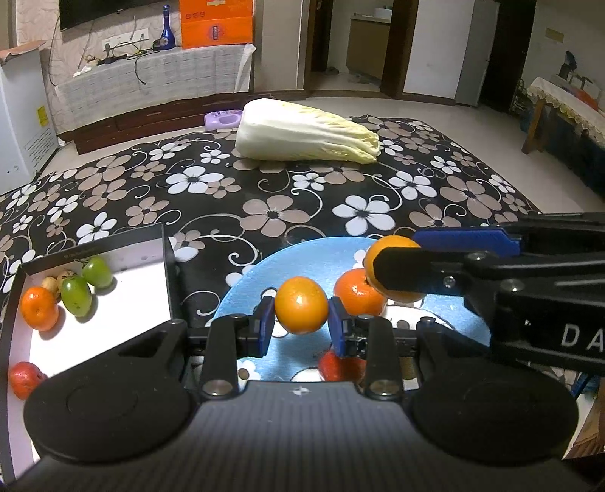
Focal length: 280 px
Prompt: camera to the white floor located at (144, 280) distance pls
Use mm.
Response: 223mm

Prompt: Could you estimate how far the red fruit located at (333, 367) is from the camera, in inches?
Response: 6.3in

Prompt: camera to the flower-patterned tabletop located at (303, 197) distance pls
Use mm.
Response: 329mm

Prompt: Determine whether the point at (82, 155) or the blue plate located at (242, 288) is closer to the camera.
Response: the blue plate located at (242, 288)

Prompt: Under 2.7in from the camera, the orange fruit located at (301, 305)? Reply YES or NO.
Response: NO

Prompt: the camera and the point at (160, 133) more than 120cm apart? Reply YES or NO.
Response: YES

